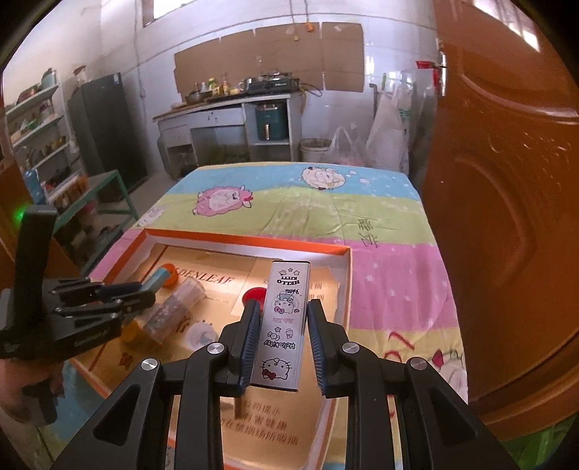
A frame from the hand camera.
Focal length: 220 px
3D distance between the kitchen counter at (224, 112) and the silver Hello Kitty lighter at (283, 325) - 1661 millimeters
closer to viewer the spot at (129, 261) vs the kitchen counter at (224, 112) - the spot at (129, 261)
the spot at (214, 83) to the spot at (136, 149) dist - 1319 millimeters
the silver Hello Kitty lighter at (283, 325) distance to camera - 117 millimeters
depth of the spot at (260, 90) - 1198 millimeters
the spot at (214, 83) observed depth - 1591 millimeters
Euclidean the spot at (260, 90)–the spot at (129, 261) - 1409 millimeters
